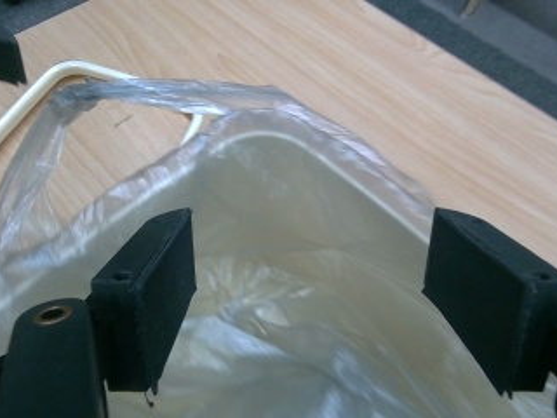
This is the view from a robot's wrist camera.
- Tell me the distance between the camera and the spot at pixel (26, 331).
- 2.3 in.
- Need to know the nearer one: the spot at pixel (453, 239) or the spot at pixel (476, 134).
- The spot at pixel (453, 239).
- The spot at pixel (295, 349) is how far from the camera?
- 9.7 in.
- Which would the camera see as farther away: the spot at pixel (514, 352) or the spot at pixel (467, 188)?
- The spot at pixel (467, 188).
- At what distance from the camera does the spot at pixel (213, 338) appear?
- 9.8 in.
